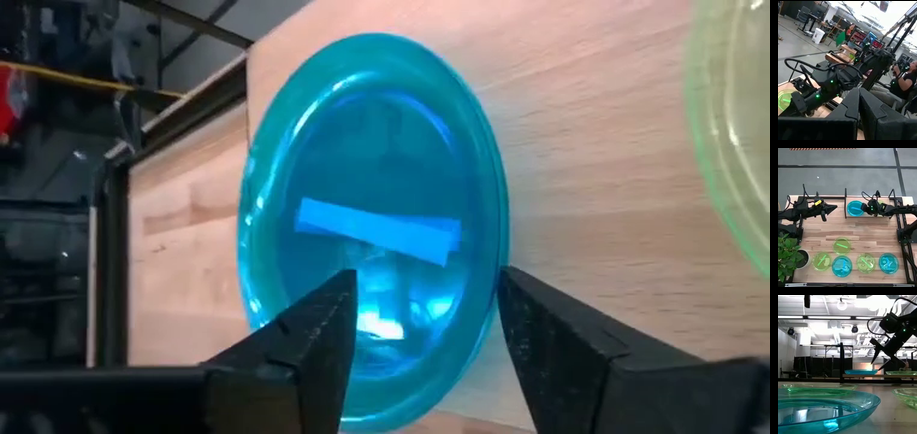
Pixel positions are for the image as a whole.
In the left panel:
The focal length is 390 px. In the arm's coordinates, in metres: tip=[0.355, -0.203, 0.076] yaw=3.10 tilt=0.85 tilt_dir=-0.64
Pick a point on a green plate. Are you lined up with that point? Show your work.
Green plate: at (734, 143)
Spot straight below the gripper: (483, 278)
Error right in the picture ≈ 0.065 m
Error up in the picture ≈ 0.036 m
Picture right, in the arm's axes = (cos(yaw), sin(yaw)) = (cos(3.10), sin(3.10)) = (-0.999, 0.042)
Picture up, in the arm's axes = (-sin(yaw), cos(yaw)) = (-0.042, -0.999)
Move = error right × picture right + error up × picture up = 0.065 × (-0.999, 0.042) + 0.036 × (-0.042, -0.999) = (-0.066, -0.033) m
Target = tip + move = (0.355, -0.203) + (-0.066, -0.033) = (0.289, -0.236) m
Distance to move = √((-0.066)² + (-0.033)²) = 0.074 m
Lined up (within 0.02 m)? 0.074 ≥ 0.02, so no
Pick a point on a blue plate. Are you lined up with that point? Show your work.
Blue plate: at (373, 145)
Spot straight below the gripper: (483, 278)
Error right in the picture ≈ -0.051 m
Error up in the picture ≈ 0.054 m
Picture right, in the arm's axes = (cos(yaw), sin(yaw)) = (cos(3.10), sin(3.10)) = (-0.999, 0.042)
Picture up, in the arm's axes = (-sin(yaw), cos(yaw)) = (-0.042, -0.999)
Move = error right × picture right + error up × picture up = -0.051 × (-0.999, 0.042) + 0.054 × (-0.042, -0.999) = (0.049, -0.056) m
Target = tip + move = (0.355, -0.203) + (0.049, -0.056) = (0.404, -0.259) m
Distance to move = √(0.049² + (-0.056)²) = 0.074 m
Lined up (within 0.02 m)? 0.074 ≥ 0.02, so no
